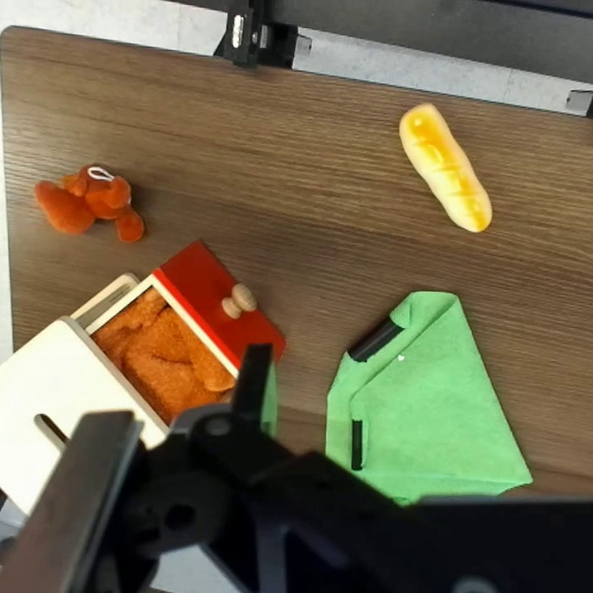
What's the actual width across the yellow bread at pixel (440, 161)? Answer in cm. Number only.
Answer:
3.1
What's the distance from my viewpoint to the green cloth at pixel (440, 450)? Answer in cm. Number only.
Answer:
51.5
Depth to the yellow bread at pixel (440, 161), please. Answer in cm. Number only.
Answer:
41.0
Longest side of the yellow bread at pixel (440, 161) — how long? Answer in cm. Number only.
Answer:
9.7
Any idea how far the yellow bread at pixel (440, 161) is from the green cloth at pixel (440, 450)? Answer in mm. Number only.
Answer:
246
